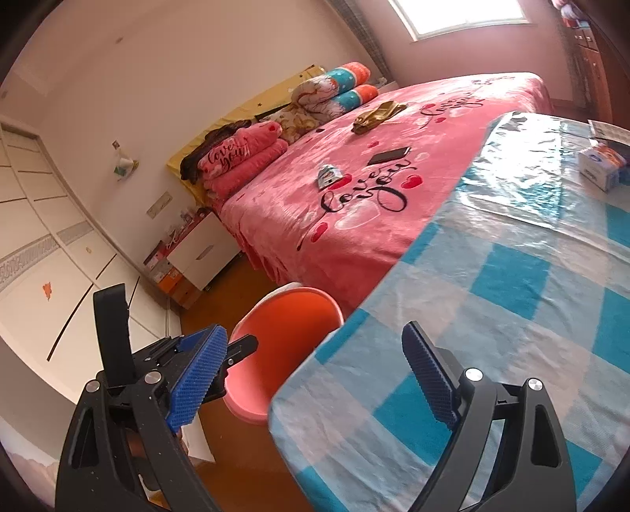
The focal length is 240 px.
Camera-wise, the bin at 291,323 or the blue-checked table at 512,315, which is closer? blue-checked table
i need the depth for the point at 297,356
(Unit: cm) 47.0
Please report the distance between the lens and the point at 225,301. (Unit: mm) 1575
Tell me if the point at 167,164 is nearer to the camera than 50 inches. nope
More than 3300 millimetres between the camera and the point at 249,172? nope
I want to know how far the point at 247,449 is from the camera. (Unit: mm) 756
